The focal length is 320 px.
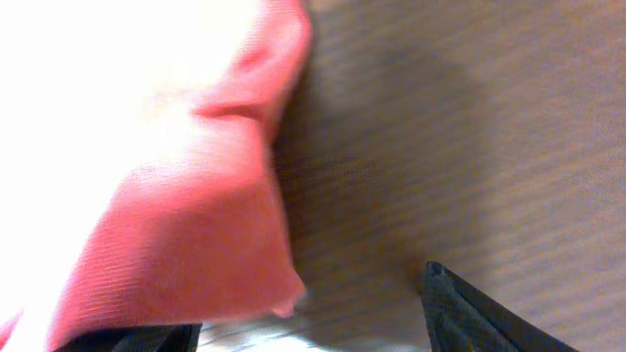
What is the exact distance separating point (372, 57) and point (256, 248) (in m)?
0.070

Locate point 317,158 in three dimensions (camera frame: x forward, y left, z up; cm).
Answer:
(10.4, -0.2, 0.5)

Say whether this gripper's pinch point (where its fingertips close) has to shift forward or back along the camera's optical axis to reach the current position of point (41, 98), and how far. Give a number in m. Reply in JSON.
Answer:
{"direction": "forward", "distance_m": 0.020}

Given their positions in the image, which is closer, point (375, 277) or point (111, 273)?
point (111, 273)

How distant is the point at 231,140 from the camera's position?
9.6 cm

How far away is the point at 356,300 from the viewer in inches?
3.98

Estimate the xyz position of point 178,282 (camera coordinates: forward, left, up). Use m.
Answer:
(0.077, 0.032, -0.026)

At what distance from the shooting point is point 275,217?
9.9cm

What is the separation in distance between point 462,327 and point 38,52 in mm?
162

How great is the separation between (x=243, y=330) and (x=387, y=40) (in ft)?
0.349

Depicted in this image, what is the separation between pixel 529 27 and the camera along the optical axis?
0.314 feet

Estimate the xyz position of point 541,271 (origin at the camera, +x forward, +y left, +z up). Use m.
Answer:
(0.094, -0.069, -0.029)

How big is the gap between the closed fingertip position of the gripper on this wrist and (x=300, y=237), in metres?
0.017

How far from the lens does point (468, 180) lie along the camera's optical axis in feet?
0.319

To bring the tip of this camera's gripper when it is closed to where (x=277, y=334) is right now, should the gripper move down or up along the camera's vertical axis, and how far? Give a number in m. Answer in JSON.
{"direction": "down", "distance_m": 0.018}

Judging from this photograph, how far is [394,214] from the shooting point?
0.328 feet

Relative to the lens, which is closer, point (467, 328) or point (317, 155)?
point (467, 328)

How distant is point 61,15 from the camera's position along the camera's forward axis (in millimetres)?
115

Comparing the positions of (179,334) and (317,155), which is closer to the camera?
(179,334)

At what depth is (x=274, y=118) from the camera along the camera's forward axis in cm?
10.5

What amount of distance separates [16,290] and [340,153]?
126 millimetres

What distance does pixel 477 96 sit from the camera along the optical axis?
0.097 meters

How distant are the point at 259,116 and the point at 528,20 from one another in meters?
0.088

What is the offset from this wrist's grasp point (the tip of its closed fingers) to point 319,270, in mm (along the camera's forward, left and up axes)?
(8, -3, 4)

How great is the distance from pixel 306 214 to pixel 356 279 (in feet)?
0.085
